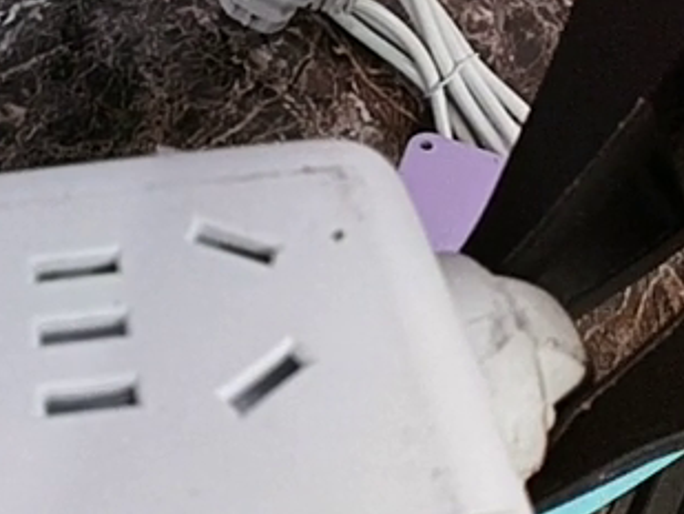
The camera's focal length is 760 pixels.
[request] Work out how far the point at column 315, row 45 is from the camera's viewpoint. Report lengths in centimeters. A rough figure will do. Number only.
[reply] 34
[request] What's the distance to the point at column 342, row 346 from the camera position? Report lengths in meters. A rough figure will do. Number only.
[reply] 0.06
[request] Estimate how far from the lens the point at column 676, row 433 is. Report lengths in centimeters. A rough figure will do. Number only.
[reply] 8
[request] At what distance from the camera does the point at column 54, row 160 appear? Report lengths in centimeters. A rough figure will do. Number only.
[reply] 27
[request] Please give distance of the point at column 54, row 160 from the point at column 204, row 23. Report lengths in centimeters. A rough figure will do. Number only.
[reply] 10
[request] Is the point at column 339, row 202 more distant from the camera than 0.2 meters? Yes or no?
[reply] No
